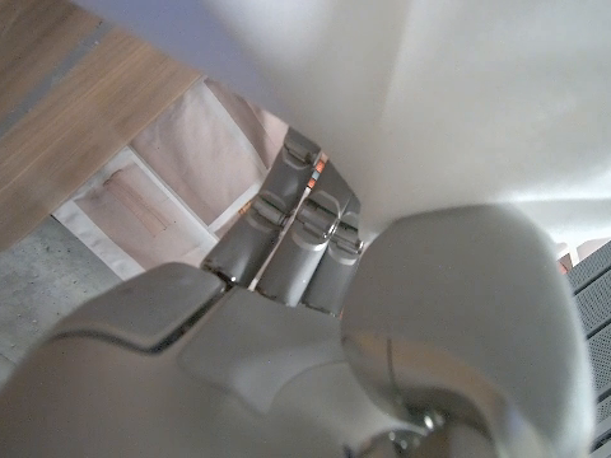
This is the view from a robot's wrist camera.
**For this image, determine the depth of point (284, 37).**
Approx. 68 millimeters

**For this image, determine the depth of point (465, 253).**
Approx. 59 millimeters

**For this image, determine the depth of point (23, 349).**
Approx. 505 millimeters

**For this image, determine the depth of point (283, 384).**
Approx. 60 millimeters

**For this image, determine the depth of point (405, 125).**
Approx. 69 millimeters

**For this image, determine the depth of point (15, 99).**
Approx. 300 millimeters

